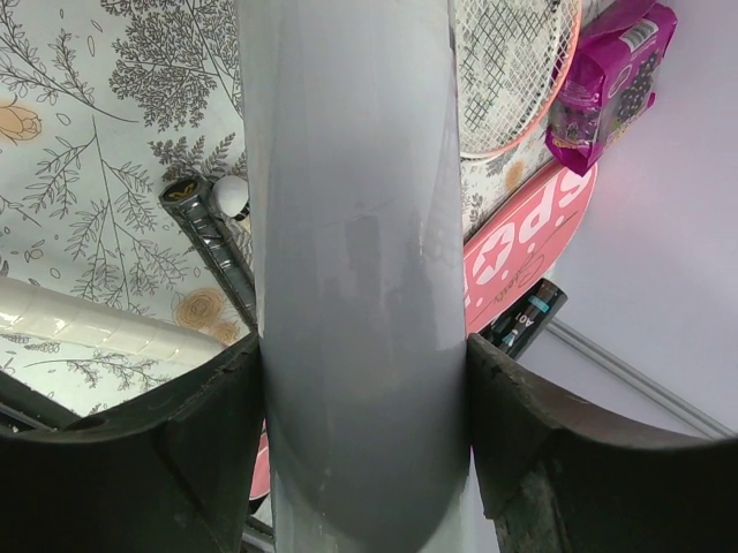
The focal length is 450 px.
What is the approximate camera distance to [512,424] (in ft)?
0.304

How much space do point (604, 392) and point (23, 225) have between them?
40.50 inches

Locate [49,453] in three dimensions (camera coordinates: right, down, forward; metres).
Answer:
(-0.034, 0.018, 0.047)

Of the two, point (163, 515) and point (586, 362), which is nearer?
point (163, 515)

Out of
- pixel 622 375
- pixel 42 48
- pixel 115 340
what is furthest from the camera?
pixel 622 375

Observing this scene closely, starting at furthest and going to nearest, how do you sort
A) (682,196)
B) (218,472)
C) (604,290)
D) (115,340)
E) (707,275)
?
(604,290) → (707,275) → (682,196) → (115,340) → (218,472)

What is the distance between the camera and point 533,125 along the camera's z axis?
50.3 cm

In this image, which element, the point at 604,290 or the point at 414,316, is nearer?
the point at 414,316

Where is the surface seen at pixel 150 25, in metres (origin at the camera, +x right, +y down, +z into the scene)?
(-0.114, -0.132, 0.230)

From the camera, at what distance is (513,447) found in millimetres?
92

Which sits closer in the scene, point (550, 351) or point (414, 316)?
point (414, 316)

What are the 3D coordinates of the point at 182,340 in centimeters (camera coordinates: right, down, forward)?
(-12.7, 4.0, 30.2)

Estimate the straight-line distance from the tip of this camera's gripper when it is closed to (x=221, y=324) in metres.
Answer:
0.258

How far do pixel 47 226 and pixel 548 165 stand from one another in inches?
23.02

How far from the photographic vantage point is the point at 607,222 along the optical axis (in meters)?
0.772

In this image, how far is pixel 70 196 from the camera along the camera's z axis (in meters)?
0.247

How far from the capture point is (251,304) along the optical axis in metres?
0.352

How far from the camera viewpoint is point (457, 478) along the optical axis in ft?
0.402

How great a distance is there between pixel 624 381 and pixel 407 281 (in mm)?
1025

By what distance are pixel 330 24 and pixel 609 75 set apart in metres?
0.481

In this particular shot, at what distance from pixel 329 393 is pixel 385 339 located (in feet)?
0.064

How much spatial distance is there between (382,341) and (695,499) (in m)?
0.071

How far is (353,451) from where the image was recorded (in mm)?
112

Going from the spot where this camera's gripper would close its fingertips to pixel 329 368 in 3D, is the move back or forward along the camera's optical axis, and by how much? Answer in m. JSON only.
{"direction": "back", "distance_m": 0.039}

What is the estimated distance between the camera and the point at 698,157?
23.07 inches

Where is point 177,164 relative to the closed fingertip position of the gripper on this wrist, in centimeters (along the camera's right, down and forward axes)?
(-11.9, -9.2, 12.9)

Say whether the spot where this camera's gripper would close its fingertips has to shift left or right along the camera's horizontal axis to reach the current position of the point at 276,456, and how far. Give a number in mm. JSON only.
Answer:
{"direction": "left", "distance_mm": 24}
